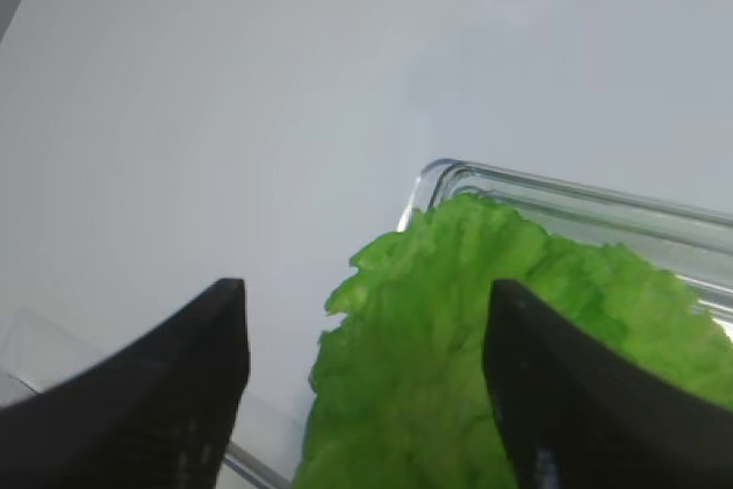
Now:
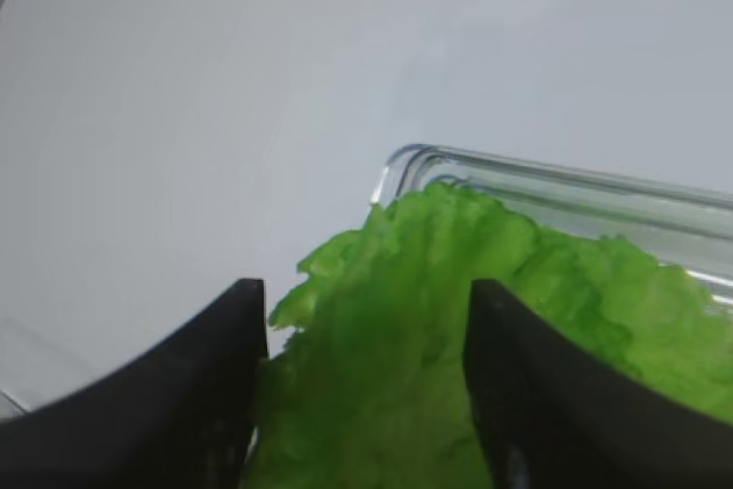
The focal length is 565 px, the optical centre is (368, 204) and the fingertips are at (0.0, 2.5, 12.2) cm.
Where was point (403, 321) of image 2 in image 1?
[436, 312]
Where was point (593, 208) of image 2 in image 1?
[597, 219]
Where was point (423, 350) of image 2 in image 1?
[450, 338]
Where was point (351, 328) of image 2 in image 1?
[394, 315]
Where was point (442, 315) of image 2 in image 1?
[466, 309]
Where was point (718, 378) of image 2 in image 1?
[700, 366]
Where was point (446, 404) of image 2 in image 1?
[468, 386]
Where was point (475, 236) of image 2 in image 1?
[497, 240]
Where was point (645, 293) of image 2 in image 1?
[640, 294]
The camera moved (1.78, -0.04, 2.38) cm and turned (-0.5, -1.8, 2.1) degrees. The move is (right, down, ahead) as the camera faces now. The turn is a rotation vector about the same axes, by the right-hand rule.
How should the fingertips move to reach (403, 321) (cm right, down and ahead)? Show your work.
Same point in image 1: (436, 312)
Lens distortion: small
Corrected for the turn = (436, 312) rotated by (0.5, 1.8, -2.1) degrees = (458, 304)
Parallax in x = 458 - 403 = 55 px
Pixels from centre = 458 - 368 = 90 px
Depth = (focal length * move right - pixels from centre * move ahead) / parallax = (565 * 1.78 - 90 * 2.38) / 55 = (1005.7 - 214.2) / 55 = 791.5 / 55 = 14.4 cm
Right of the camera = (x - centre x) * depth / focal length = (403 - 368) * 14.4 / 565 = 0.9 cm
Down from the camera = (y - centre y) * depth / focal length = (321 - 204) * 14.4 / 565 = 3.0 cm
From the fingertips = (right, down, depth) - fingertips = (0.9, 3.0, 14.4) - (0.0, 2.5, 12.2) = (0.9, 0.5, 2.2) cm
Between the fingers? no
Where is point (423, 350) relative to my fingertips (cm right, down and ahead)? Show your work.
Same point in image 1: (450, 338)
Lens distortion: small
Corrected for the turn = (450, 338) rotated by (0.5, 1.8, -2.1) degrees = (473, 330)
Parallax in x = 473 - 423 = 50 px
Pixels from centre = 473 - 368 = 105 px
Depth = (focal length * move right - pixels from centre * move ahead) / parallax = (565 * 1.78 - 105 * 2.38) / 50 = (1005.7 - 249.9) / 50 = 755.8 / 50 = 15.1 cm
Right of the camera = (x - centre x) * depth / focal length = (423 - 368) * 15.1 / 565 = 1.5 cm
Down from the camera = (y - centre y) * depth / focal length = (350 - 204) * 15.1 / 565 = 3.9 cm
From the fingertips = (right, down, depth) - fingertips = (1.5, 3.9, 15.1) - (0.0, 2.5, 12.2) = (1.5, 1.4, 2.9) cm
Between the fingers? no
